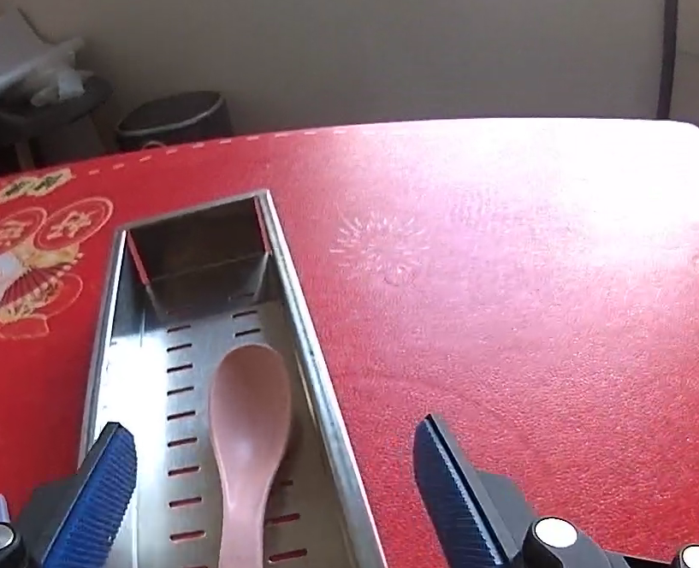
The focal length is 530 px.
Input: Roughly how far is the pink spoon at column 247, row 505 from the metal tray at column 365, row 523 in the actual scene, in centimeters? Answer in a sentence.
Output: Measured in 3D, the distance from the pink spoon at column 247, row 505 to the metal tray at column 365, row 523 is 5.9 cm.
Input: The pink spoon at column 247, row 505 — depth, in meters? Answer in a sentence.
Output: Looking through the camera, the pink spoon at column 247, row 505 is about 0.182 m away.
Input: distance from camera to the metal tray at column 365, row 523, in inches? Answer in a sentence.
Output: Measured from the camera, the metal tray at column 365, row 523 is 5.6 in away.
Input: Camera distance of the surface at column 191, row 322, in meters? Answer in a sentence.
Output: The surface at column 191, row 322 is at a depth of 0.284 m.
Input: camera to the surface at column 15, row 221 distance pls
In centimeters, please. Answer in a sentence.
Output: From the viewpoint of this photo, the surface at column 15, row 221 is 42.1 cm away.
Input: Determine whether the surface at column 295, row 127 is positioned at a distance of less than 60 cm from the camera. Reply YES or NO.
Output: NO
